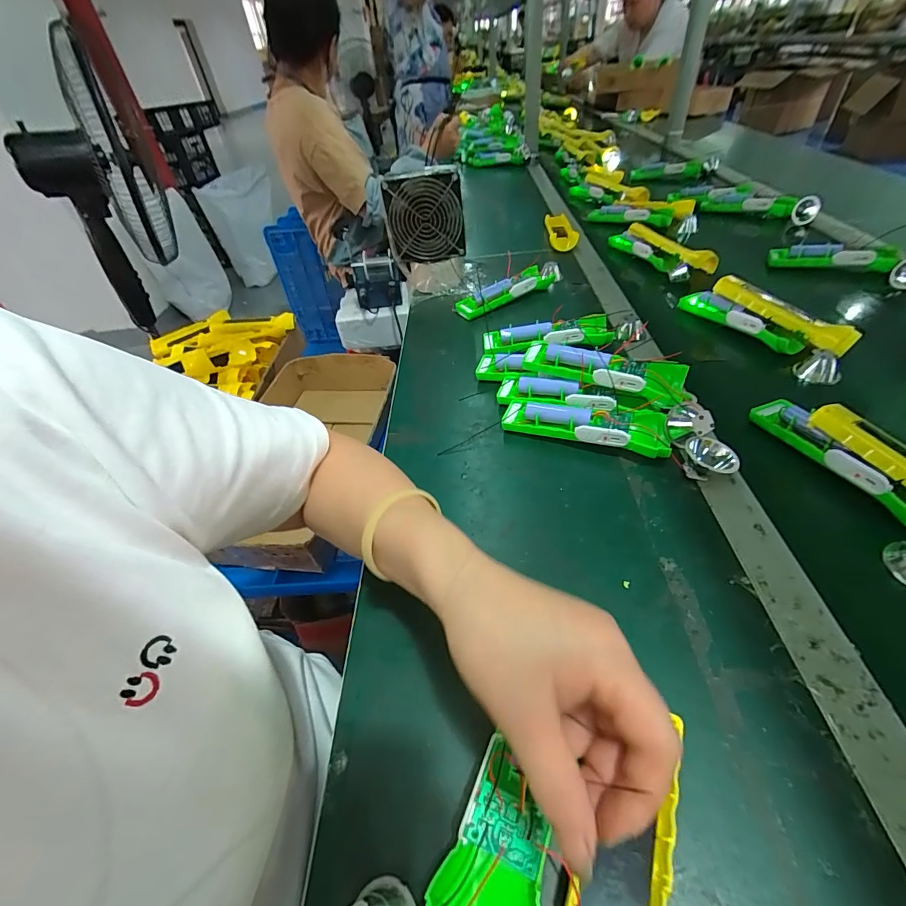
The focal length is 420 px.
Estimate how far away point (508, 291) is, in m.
0.644
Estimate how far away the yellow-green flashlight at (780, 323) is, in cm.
52.6
